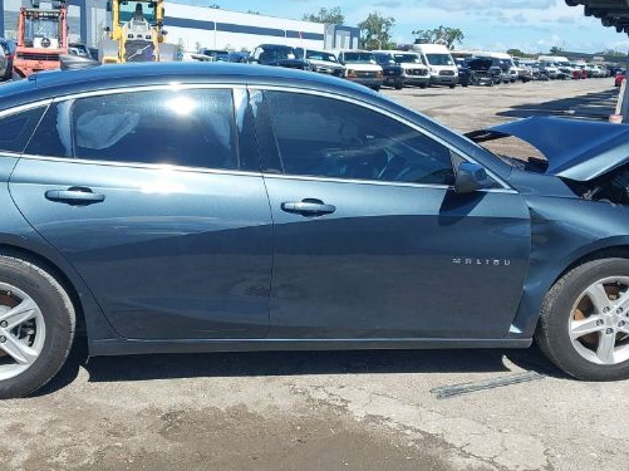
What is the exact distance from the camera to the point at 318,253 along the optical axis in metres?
4.07

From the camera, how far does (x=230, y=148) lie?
410cm

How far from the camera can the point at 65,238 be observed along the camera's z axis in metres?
3.83

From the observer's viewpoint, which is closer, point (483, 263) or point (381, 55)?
point (483, 263)

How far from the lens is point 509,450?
3808 mm

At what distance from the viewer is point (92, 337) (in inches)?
157

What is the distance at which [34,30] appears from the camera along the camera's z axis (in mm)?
29566

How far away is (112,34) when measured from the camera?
29077 mm

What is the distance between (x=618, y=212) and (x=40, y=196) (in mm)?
2992

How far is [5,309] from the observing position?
12.7ft

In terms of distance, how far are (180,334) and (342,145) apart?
1.27 m

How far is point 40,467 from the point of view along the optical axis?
3382 mm

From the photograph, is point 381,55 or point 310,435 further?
point 381,55

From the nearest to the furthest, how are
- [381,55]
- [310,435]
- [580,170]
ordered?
[310,435] → [580,170] → [381,55]

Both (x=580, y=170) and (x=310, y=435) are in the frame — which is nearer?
(x=310, y=435)

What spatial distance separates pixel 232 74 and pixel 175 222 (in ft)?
2.84

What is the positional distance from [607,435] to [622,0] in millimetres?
24598

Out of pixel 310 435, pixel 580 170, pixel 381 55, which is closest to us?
pixel 310 435

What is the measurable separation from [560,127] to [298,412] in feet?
8.57

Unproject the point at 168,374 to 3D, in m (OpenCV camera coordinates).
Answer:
(-0.79, 0.75, 4.40)

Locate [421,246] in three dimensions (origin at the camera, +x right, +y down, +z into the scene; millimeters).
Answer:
(531, 58, 4189)

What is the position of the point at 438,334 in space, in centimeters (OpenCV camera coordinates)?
(65, 52, 438)

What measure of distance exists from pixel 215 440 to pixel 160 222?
105 centimetres
